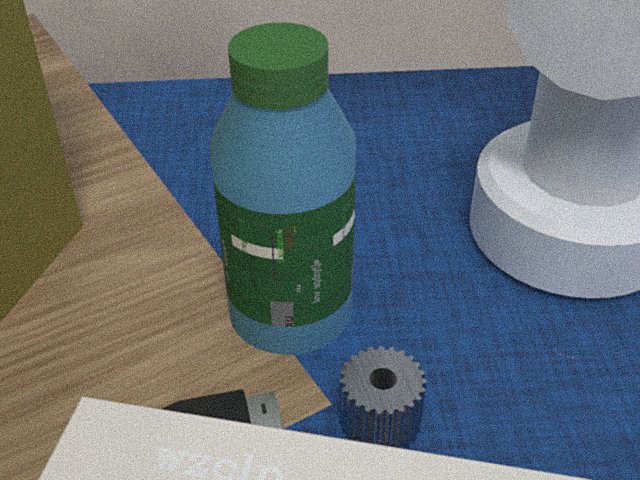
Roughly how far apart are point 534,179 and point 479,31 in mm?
417

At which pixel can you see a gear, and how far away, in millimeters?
[378, 407], 249 millimeters

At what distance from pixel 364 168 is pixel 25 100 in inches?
6.17

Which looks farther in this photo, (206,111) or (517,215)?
(206,111)

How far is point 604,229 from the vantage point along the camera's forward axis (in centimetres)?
29.2

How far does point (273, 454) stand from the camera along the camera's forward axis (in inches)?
7.67

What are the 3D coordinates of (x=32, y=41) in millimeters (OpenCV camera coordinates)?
(-105, -72, 292)

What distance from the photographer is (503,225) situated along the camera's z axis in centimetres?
31.0

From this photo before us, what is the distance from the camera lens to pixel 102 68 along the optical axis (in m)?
0.695

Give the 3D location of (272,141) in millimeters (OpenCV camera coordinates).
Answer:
(-14, -29, 240)

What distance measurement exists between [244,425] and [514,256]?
0.152 metres

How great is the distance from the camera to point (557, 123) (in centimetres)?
29.1

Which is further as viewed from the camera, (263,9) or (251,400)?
(263,9)

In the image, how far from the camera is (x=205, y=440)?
19.8 centimetres

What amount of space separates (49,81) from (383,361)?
0.923 feet

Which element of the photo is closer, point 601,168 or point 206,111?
point 601,168

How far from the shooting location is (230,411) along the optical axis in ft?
0.863

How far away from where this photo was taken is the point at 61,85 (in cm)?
44.2
